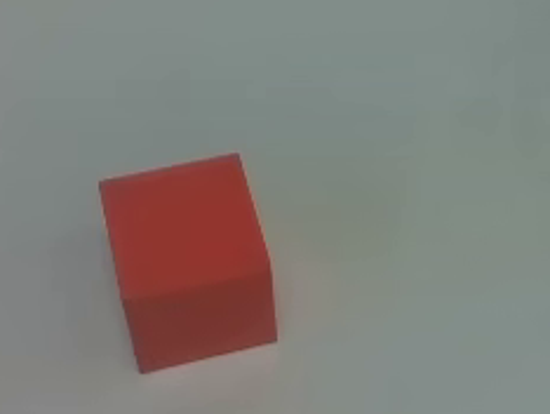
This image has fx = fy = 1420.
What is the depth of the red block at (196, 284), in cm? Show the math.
True size ≈ 5.4 cm
Edge pixels: (170, 168), (213, 356)
Size in the image = √((213 - 170)² + (356 - 168)²) = 193 px
Distance from the camera = focal length · true size / size in the image = 1420 · 5.4 / 193 = 39.7 cm
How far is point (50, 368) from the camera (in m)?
0.40
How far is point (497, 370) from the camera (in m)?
0.41
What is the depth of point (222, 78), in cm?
47.0
